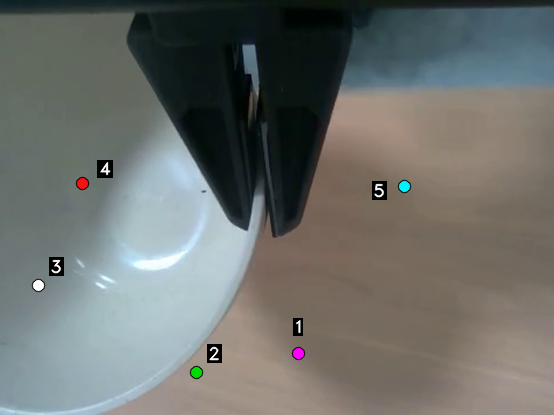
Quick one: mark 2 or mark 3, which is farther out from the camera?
Mark 2.
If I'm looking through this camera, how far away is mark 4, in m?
0.166 m.
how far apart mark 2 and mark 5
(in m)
0.205 m.
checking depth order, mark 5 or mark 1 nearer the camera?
Mark 5.
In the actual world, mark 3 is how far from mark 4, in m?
0.044 m.
